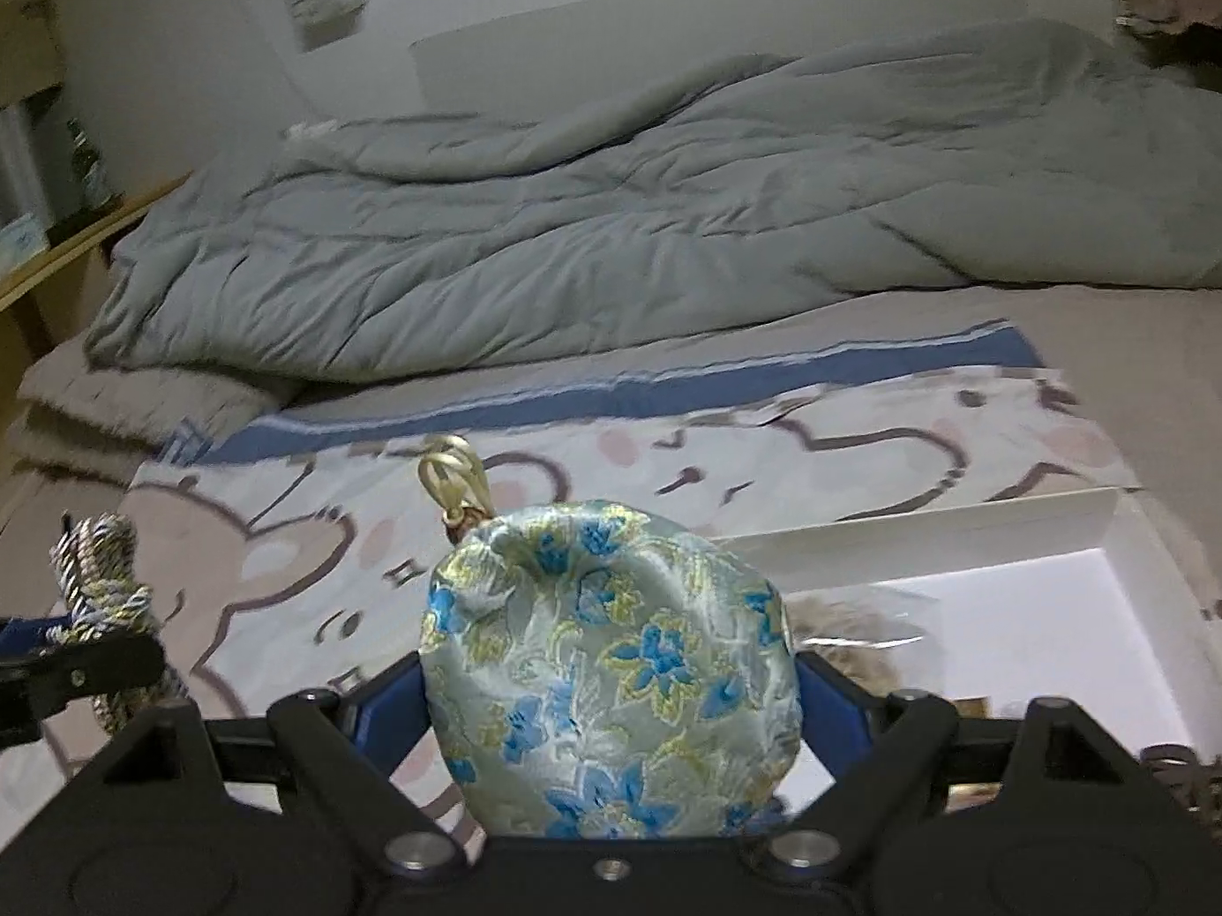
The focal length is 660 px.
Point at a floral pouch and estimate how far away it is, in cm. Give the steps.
Pixel: (612, 680)
Edge pixels: (420, 639), (790, 637)
Span in the image = sqrt((790 - 420)^2 + (639 - 637)^2) = 370 px
Actual span: about 7.1 cm
Distance = focal length * actual span / span in the image = 660 * 7.1 / 370 = 12.7 cm
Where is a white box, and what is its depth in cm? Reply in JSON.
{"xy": [1071, 592], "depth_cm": 33.3}
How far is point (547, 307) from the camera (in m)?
0.71
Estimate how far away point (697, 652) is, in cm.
11.7
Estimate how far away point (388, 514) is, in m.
0.53
